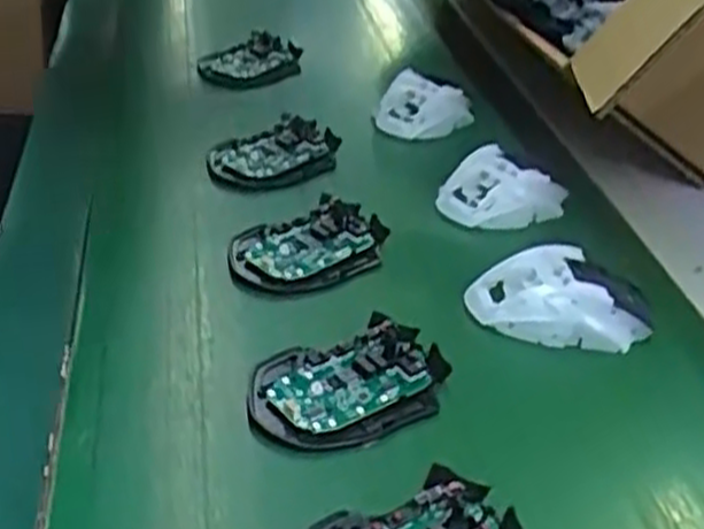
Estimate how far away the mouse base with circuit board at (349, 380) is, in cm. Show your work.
Opposite edges: (254, 425), (437, 345)
Real span ≈ 10.7 cm
Span in the image = √((437 − 254)² + (425 − 345)²) = 200 px
Focal length ≈ 910 px
Depth = focal length × real span ÷ span in the image = 910 × 10.7 ÷ 200 = 48.7 cm
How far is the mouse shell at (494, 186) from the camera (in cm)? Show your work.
Opposite edges: (437, 193), (568, 192)
Real span ≈ 9.9 cm
Span in the image = √((568 − 437)² + (193 − 192)²) = 131 px
Depth = focal length × real span ÷ span in the image = 910 × 9.9 ÷ 131 = 68.8 cm
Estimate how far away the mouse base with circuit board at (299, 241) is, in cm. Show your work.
Opposite edges: (238, 281), (377, 215)
Real span ≈ 10.2 cm
Span in the image = √((377 − 238)² + (281 − 215)²) = 154 px
Depth = focal length × real span ÷ span in the image = 910 × 10.2 ÷ 154 = 60.3 cm
